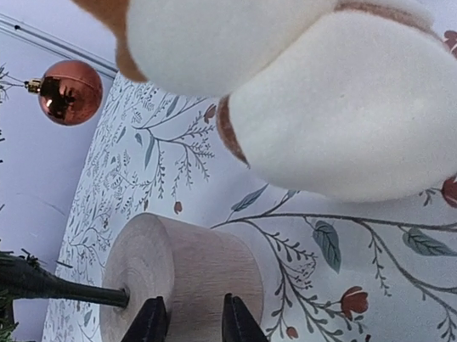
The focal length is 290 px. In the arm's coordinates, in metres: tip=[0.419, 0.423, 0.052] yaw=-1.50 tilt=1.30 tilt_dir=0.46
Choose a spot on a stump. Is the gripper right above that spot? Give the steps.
Stump: pixel (188, 265)
Going straight down, the gripper lands at: (193, 309)
Error right in the image ≈ -0.003 m
Error up in the image ≈ 0.017 m
Image right, in the arm's axes = (cos(yaw), sin(yaw)) = (cos(-1.50), sin(-1.50)) = (0.071, -0.997)
Image up, in the arm's axes = (-sin(yaw), cos(yaw)) = (0.997, 0.071)
Move = error right × image right + error up × image up = -0.003 × (0.071, -0.997) + 0.017 × (0.997, 0.071) = (0.017, 0.004) m
Target = tip + move = (0.419, 0.423) + (0.017, 0.004) = (0.436, 0.427) m
Length of the move = √(0.017² + 0.004²) = 0.017 m
Lined up (within 0.02 m)? 0.017 < 0.02, so yes
